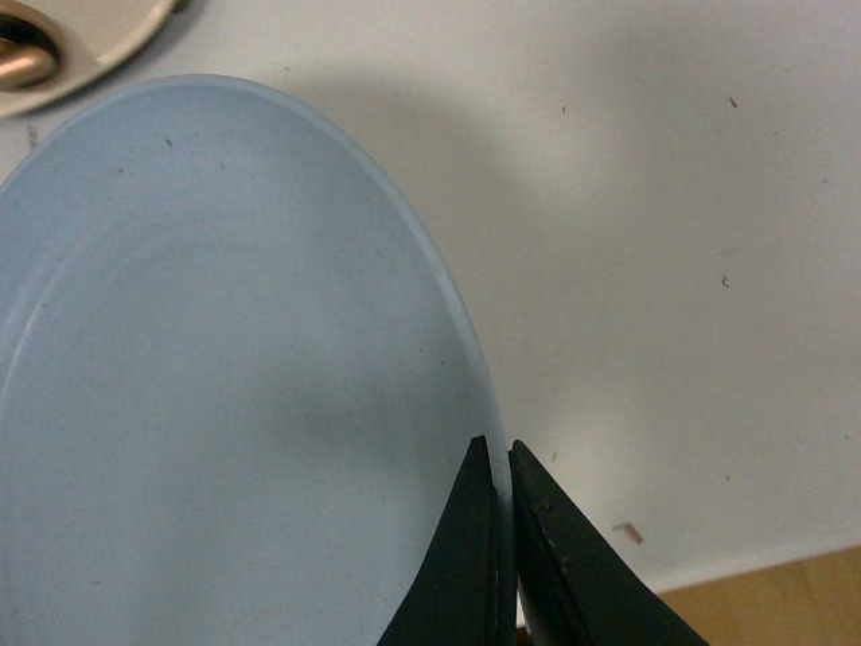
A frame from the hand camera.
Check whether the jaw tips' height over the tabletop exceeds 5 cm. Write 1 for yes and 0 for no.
1
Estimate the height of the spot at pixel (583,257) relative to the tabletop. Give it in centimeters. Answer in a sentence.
It's 0.0 cm up.
